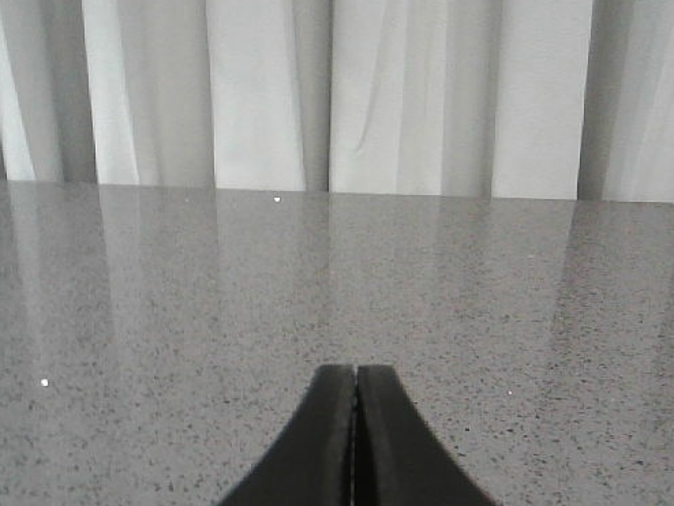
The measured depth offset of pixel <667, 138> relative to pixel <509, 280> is 185 mm.
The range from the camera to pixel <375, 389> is 102 mm.
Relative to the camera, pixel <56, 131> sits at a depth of 754 mm.
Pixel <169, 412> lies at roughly 346 mm from the camera.
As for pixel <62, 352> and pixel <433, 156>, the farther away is pixel <433, 156>.
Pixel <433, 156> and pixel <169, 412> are 469 mm apart.
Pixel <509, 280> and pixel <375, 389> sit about 438 mm from each other.
